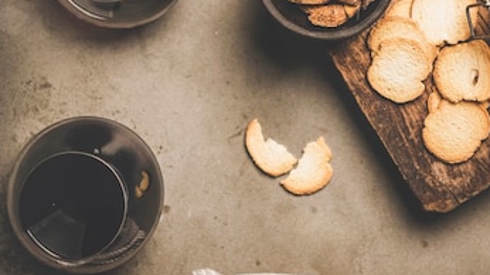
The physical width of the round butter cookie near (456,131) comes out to 4.5 centimeters.
